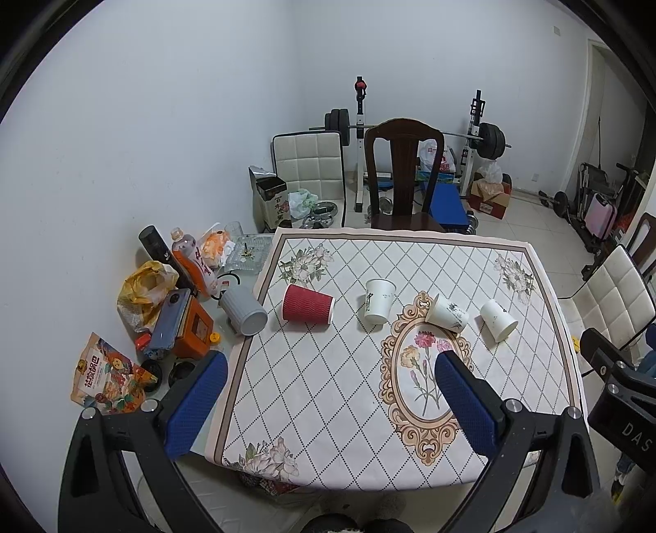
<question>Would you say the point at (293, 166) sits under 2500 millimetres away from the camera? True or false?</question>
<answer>True.</answer>
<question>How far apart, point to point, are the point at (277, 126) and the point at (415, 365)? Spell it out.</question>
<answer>One thousand five hundred twenty millimetres.</answer>
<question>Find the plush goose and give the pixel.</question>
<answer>Not in frame.</answer>
